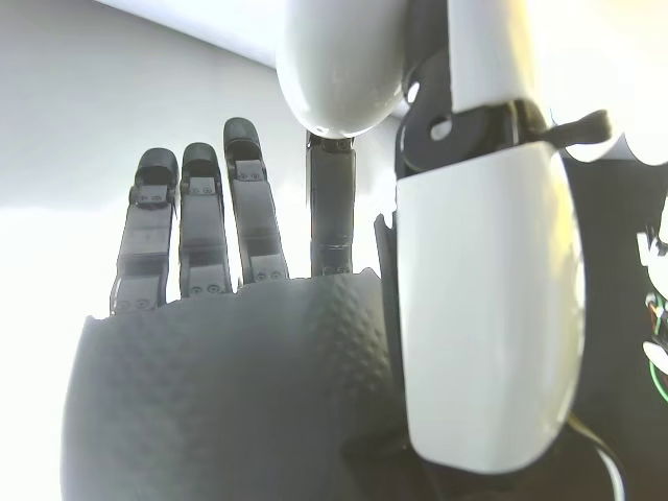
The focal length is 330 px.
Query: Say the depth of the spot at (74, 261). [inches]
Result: about 9.8 in
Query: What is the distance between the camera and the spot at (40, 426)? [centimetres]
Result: about 24.8 cm
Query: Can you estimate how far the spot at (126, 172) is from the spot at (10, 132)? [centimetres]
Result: about 7.6 cm
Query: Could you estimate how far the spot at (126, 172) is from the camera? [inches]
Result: about 10.3 in
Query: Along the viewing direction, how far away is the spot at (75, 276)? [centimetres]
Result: about 25.2 cm
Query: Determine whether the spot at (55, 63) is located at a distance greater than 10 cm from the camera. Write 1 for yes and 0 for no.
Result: 1
